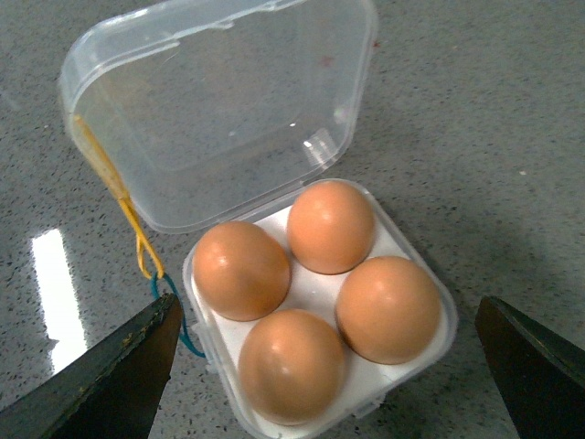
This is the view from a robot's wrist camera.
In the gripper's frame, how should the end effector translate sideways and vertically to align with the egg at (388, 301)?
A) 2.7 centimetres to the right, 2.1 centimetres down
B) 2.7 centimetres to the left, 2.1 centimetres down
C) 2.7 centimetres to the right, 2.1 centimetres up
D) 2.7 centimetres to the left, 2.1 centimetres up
A
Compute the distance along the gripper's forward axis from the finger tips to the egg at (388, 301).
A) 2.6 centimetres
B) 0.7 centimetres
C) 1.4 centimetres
A
